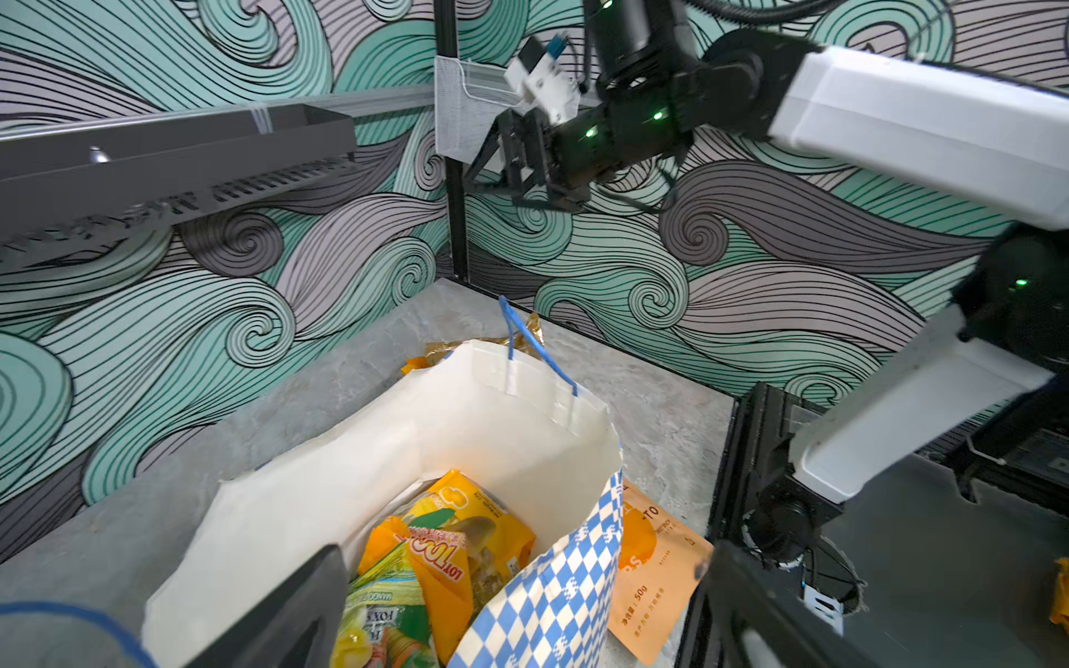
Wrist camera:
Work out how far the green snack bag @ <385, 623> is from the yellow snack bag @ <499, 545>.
127mm.

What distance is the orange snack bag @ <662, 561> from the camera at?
429mm.

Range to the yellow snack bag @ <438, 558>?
372mm.

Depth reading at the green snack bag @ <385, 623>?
332mm.

